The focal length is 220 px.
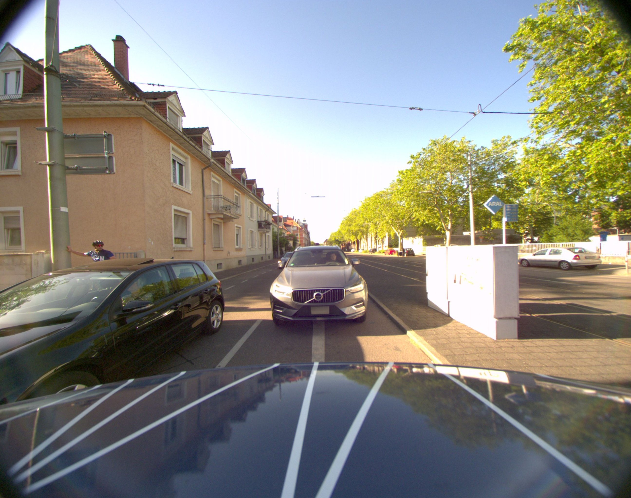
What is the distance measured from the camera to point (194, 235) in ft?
42.8

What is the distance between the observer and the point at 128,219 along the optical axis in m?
9.21

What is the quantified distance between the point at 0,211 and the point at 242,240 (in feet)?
43.6

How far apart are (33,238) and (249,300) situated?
32.4 ft

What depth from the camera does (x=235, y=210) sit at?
665 inches

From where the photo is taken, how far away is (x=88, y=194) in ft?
30.1

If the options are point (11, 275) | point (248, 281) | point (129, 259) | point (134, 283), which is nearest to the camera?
point (134, 283)

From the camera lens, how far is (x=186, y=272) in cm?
389

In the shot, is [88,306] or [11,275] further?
[11,275]

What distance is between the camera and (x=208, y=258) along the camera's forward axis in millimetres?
14650

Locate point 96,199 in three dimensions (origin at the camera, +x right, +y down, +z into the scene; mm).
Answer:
(-9136, -2175, 9207)

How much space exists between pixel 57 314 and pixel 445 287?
6.27 meters

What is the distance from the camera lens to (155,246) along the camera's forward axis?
9905mm

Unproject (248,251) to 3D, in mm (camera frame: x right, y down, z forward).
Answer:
(-7029, 38, 22909)

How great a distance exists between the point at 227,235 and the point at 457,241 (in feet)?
142

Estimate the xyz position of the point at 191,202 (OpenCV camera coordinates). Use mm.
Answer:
(-7182, -2830, 12719)

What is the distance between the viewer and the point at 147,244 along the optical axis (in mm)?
9458

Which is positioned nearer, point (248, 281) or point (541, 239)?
point (248, 281)

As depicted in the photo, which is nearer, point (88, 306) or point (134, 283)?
point (134, 283)

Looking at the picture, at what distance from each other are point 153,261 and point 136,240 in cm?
109

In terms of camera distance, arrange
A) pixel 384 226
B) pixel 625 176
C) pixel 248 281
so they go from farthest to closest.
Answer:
pixel 384 226 > pixel 625 176 > pixel 248 281

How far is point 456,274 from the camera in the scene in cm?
405

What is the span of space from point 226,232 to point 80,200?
885cm
